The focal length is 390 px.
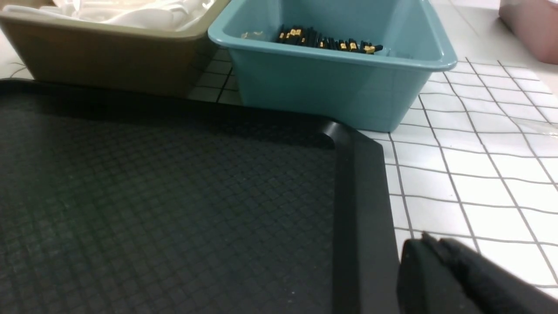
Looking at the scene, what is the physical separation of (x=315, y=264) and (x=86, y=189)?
0.195 meters

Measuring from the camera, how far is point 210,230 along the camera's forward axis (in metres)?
0.296

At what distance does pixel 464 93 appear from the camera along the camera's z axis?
515mm

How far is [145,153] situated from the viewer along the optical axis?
366 mm

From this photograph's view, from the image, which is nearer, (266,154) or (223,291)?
(223,291)

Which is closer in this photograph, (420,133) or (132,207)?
(132,207)

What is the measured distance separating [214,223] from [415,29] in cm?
36.2

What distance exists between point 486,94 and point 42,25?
510 mm

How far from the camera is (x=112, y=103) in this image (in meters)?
0.428

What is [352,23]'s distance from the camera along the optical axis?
2.008ft

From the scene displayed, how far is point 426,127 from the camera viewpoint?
17.29 inches

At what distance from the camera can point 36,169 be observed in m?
0.338

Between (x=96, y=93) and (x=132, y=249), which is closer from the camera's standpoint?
(x=132, y=249)

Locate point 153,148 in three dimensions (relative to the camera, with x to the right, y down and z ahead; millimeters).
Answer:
(-126, -15, 373)

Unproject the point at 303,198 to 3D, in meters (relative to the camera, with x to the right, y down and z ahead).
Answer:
(0.013, 0.029, 0.331)

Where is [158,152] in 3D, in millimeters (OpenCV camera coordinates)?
(-120, -11, 369)

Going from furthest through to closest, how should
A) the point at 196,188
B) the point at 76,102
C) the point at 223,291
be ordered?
1. the point at 76,102
2. the point at 196,188
3. the point at 223,291

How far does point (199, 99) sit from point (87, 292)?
26.6 centimetres

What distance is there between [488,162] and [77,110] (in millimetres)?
424

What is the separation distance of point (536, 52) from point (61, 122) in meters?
0.680

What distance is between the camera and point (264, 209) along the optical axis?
0.318 metres

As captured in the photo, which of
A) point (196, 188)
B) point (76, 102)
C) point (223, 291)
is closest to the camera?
point (223, 291)

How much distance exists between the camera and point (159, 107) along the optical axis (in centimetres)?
42.4
